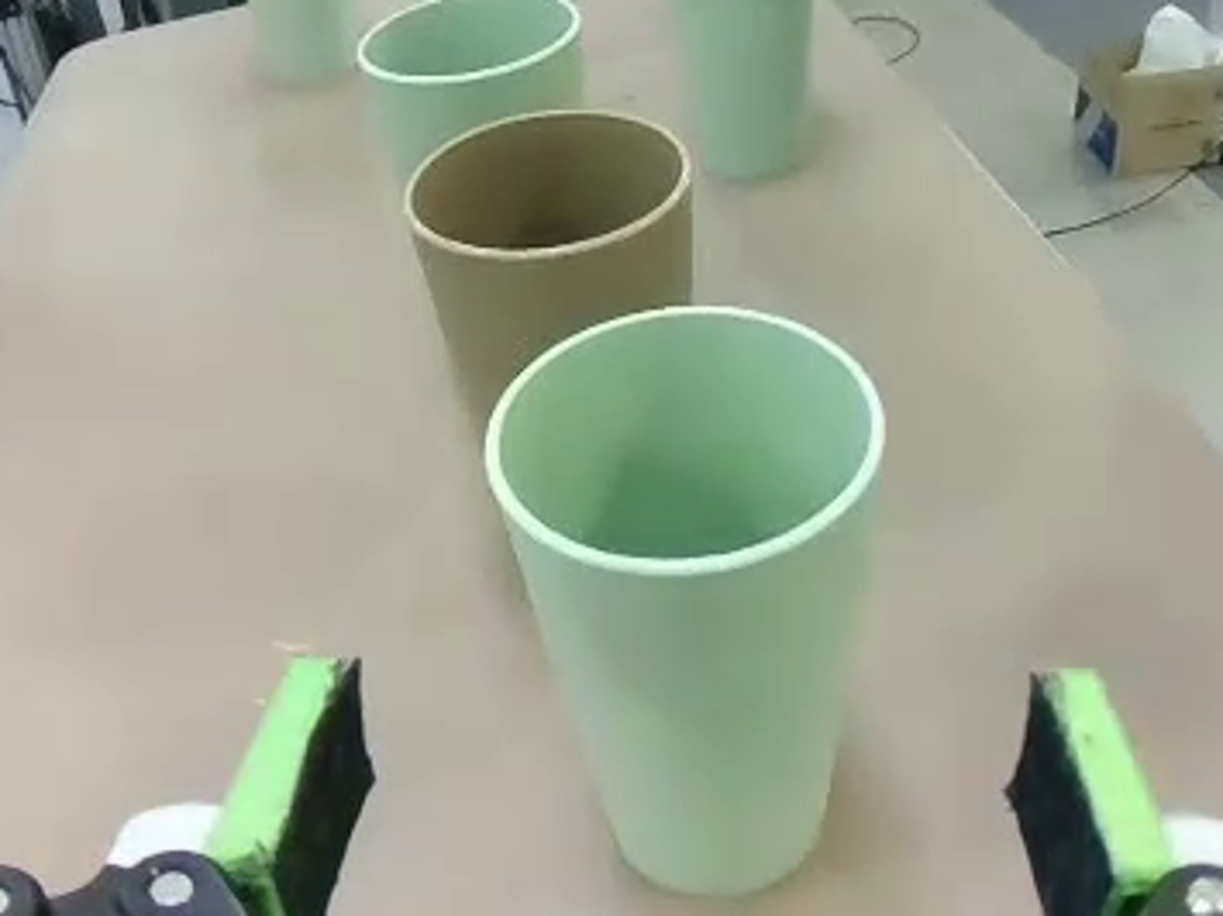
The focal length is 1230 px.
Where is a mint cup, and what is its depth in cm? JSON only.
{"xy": [683, 459], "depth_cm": 32.3}
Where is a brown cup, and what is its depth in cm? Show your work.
Position in the image: (583, 249)
Edges: (432, 291), (690, 205)
Size in the image = √((690 - 432)² + (291 - 205)²) = 272 px
Real size ≈ 7.8 cm
Distance from the camera = focal length × real size / size in the image = 1230 × 7.8 / 272 = 35.3 cm
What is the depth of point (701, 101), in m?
0.657
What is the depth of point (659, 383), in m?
0.311
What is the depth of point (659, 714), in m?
0.271
